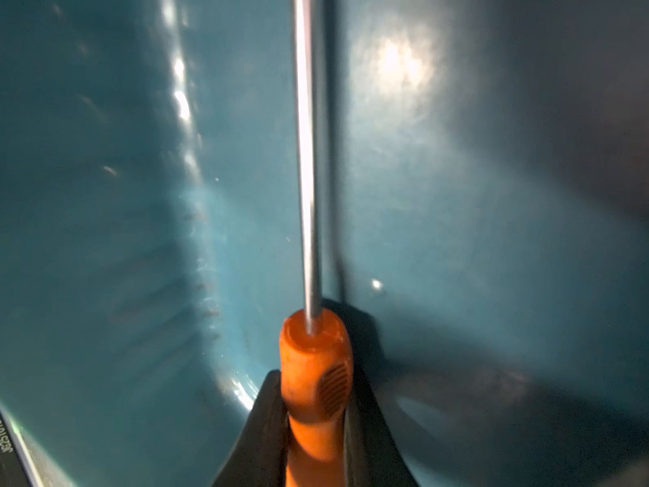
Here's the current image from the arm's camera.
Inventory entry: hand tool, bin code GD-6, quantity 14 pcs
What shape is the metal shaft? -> The shaft is a thin, straight rod.
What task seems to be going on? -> Picking up or placing a screwdriver
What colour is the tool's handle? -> The handle is orange.
Looking at this photo, what's the depth of the storage box at (x=76, y=212) (centimetres)? A rough figure will do. -> 7cm
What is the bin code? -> GD-6
please estimate depth for the surface at (x=248, y=291)
(Unit: centimetres) A rough figure will do. -> 10cm
